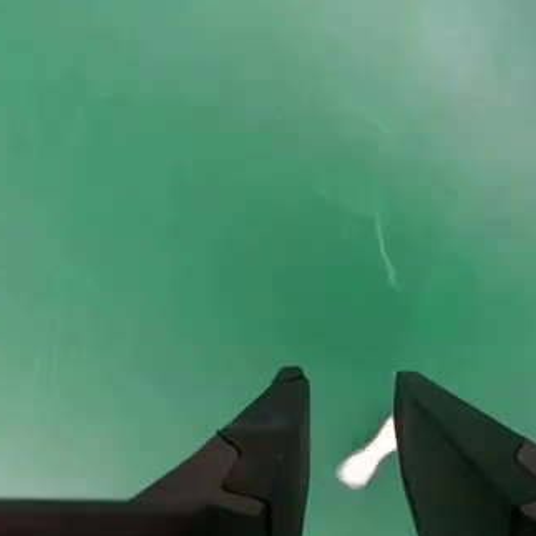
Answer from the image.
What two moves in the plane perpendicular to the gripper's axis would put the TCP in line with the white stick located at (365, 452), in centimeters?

0.9 right, then 4.5 down

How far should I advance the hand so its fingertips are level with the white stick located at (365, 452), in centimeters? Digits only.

4.1

